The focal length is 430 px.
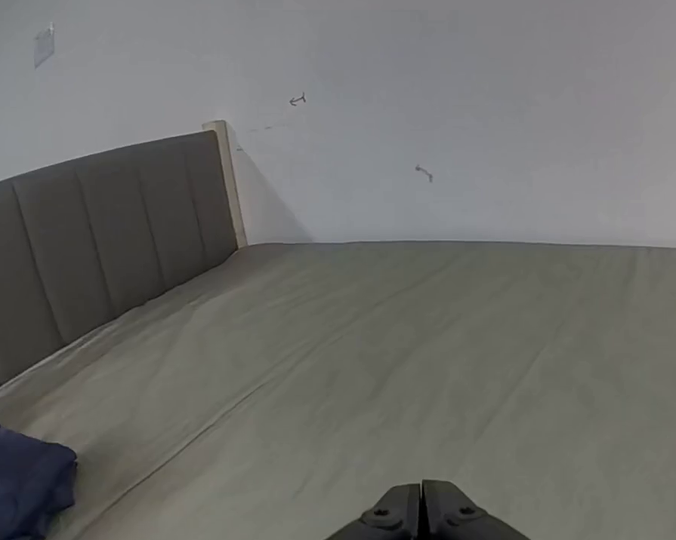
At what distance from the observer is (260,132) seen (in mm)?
1200

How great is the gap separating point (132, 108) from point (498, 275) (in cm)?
139.0

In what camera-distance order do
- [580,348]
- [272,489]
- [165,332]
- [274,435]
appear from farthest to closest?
[165,332], [580,348], [274,435], [272,489]

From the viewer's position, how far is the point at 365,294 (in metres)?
0.771

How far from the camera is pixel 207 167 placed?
1.172m

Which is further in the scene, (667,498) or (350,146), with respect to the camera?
(350,146)

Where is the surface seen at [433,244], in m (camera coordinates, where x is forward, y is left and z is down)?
(1.001, -0.224, -0.061)

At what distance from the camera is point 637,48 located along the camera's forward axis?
2.261 feet

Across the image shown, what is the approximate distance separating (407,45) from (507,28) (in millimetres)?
238

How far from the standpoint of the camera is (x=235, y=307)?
81.8 cm

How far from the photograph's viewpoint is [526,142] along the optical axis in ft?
2.887

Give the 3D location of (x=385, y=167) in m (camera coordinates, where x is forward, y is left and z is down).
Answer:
(1.063, -0.114, -0.261)

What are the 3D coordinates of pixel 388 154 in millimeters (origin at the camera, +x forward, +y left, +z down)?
(1047, -119, -290)

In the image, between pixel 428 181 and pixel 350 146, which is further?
pixel 350 146

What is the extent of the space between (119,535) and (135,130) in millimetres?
1449

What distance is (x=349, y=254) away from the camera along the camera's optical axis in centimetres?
102.7

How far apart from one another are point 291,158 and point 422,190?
387 millimetres

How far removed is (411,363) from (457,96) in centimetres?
67.9

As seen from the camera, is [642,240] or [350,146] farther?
[350,146]

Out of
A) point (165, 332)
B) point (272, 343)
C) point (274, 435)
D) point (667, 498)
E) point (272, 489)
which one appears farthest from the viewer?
point (165, 332)

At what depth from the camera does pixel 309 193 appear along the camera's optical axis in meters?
1.191

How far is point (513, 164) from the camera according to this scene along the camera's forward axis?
2.986 ft

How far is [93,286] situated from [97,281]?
0.015 meters
